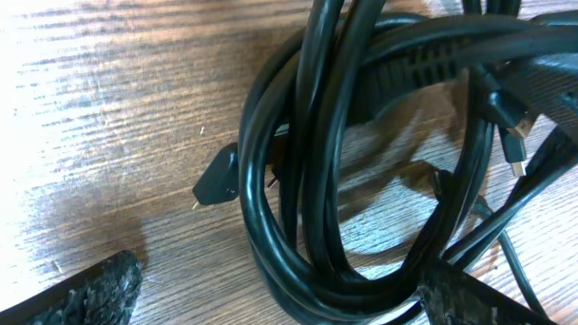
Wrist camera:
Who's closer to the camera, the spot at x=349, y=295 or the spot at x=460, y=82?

spot at x=349, y=295

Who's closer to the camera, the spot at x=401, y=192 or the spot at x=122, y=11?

spot at x=122, y=11

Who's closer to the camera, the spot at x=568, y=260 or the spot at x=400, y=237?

spot at x=400, y=237

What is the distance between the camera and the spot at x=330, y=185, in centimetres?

8.4

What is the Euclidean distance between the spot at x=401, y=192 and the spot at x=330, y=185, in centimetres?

7.0

